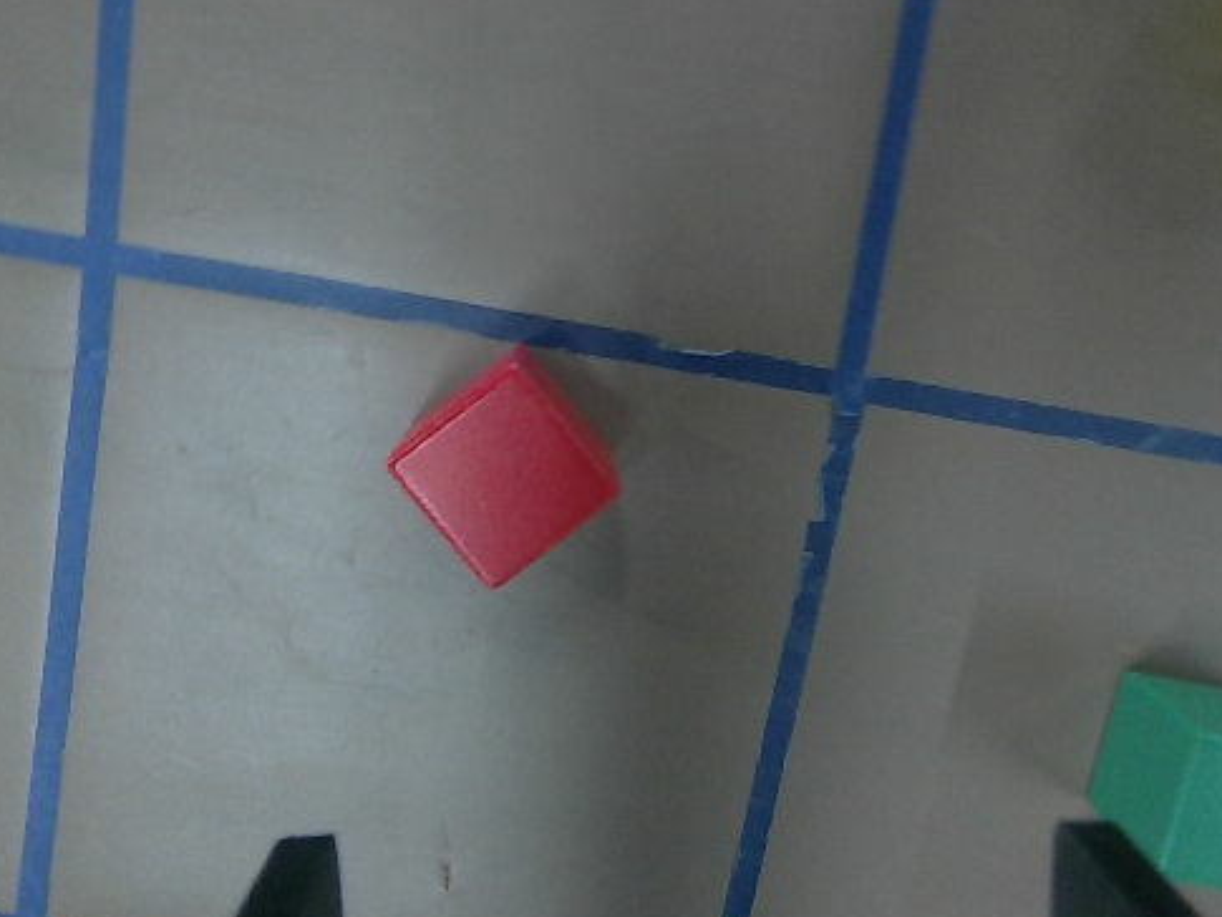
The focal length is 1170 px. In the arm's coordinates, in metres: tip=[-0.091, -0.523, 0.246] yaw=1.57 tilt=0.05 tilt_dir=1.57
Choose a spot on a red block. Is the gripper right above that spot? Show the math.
Red block: at (507, 469)
Where the gripper would land: (607, 532)
Error right in the picture ≈ -0.031 m
Error up in the picture ≈ 0.029 m
Picture right, in the arm's axes = (cos(yaw), sin(yaw)) = (cos(1.57), sin(1.57)) = (0.001, 1.000)
Picture up, in the arm's axes = (-sin(yaw), cos(yaw)) = (-1.000, 0.001)
Move = error right × picture right + error up × picture up = -0.031 × (0.001, 1.000) + 0.029 × (-1.000, 0.001) = (-0.029, -0.031) m
Goal = tip + move = (-0.091, -0.523) + (-0.029, -0.031) = (-0.120, -0.554) m
Distance to move = √((-0.029)² + (-0.031)²) = 0.042 m
Lined up (within 0.02 m)? 0.042 ≥ 0.02, so no
